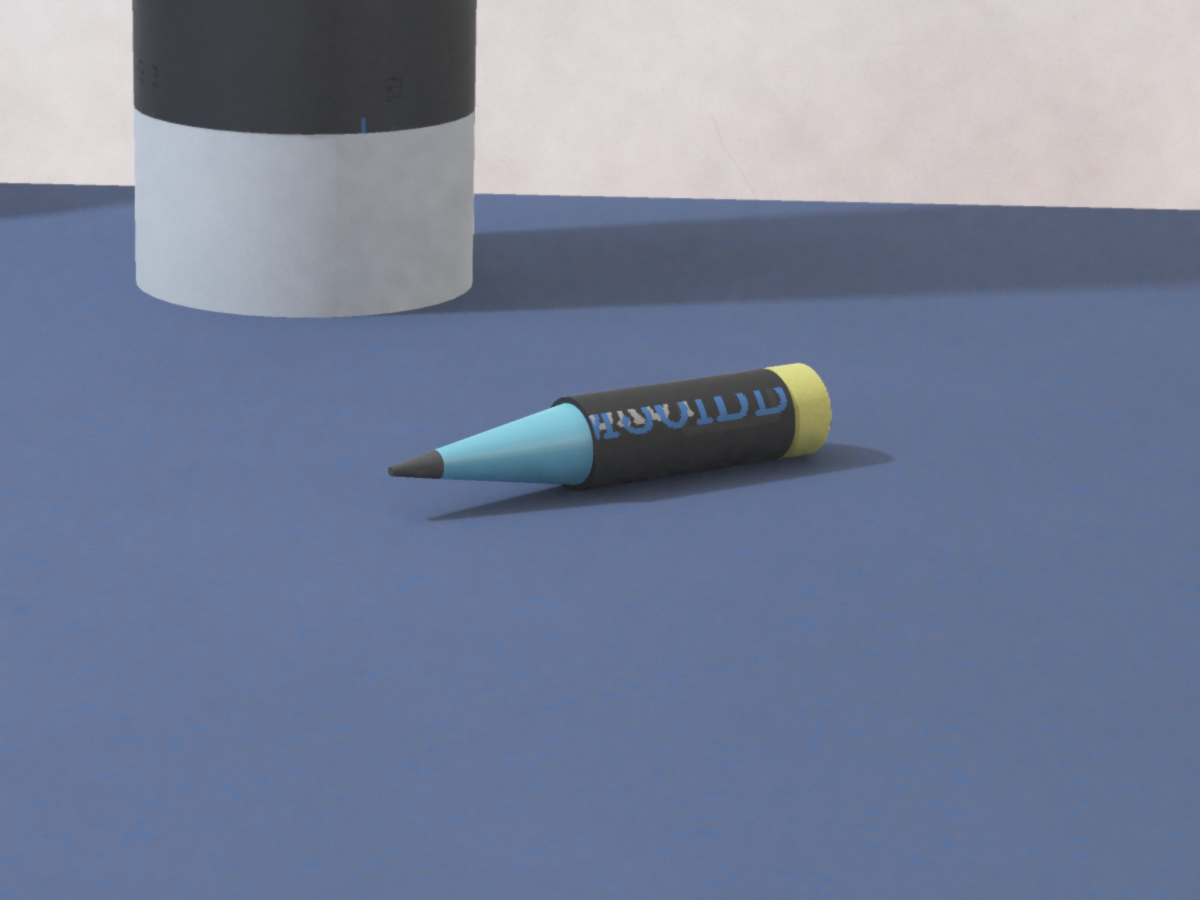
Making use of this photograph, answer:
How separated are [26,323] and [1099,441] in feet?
0.760

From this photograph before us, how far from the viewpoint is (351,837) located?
0.466 meters

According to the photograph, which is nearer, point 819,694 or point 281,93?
point 819,694

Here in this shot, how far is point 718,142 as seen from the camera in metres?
1.080

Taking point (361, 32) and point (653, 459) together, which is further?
point (361, 32)

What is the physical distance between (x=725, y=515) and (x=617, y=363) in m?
0.112

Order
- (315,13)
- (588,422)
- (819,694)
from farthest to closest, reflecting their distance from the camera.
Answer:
(315,13) > (588,422) > (819,694)

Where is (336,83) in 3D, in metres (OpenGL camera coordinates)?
(-0.056, 0.078, -0.746)

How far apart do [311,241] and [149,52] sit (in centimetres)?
5.5

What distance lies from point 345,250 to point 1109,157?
39.1 centimetres

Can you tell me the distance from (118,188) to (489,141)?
20.9 centimetres

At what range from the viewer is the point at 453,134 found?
769 mm

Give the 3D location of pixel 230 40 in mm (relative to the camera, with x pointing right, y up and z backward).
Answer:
(-78, 87, -745)

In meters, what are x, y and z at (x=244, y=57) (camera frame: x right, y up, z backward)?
(-0.075, 0.083, -0.745)

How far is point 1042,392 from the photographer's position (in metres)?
0.709

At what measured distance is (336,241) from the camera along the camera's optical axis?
29.74 inches

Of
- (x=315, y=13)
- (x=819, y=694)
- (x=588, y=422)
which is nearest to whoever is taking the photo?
(x=819, y=694)

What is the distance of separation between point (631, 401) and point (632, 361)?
0.321 ft

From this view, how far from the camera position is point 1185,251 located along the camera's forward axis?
33.38 inches

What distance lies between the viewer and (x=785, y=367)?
2.141 ft

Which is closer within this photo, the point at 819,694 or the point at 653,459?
the point at 819,694

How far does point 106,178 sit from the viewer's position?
1084 mm

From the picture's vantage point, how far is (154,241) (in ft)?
2.529
